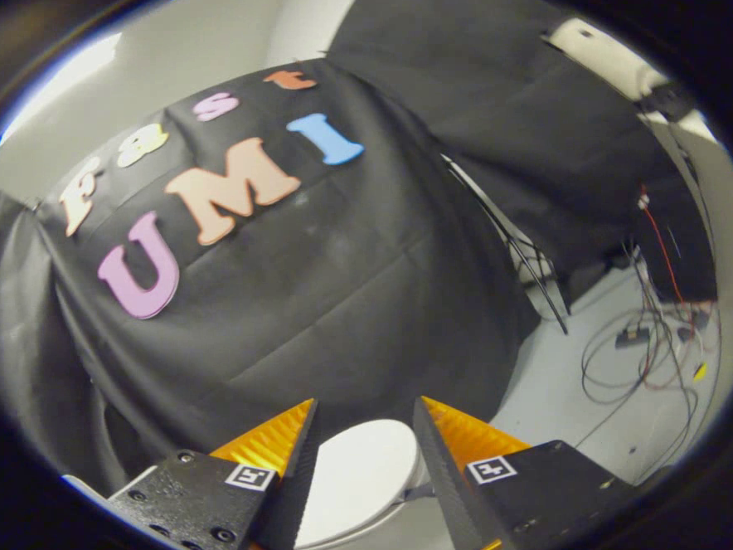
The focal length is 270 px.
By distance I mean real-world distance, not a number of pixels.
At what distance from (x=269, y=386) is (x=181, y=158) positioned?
1001 millimetres

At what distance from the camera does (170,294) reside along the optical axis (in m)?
0.648

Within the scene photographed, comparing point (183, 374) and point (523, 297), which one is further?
point (523, 297)

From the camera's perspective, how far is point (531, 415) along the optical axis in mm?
510

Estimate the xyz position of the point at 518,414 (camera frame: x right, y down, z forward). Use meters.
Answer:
(0.423, 0.442, 0.553)

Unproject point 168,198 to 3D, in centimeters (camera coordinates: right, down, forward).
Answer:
(-69.8, -31.4, 71.0)

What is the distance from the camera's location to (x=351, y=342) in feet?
2.209

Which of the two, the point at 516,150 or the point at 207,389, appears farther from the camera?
the point at 516,150

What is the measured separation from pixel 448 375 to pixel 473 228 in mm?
566

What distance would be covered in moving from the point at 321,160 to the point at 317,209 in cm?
22.0

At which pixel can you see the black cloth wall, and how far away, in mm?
(346, 293), 698 mm

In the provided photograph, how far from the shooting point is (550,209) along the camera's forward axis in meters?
0.881

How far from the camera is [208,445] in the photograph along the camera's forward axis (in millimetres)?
542

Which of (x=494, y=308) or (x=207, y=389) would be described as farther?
(x=494, y=308)

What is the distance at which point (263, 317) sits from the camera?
2.167ft

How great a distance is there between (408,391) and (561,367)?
0.476 meters

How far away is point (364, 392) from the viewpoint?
0.650m

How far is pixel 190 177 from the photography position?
0.731 metres
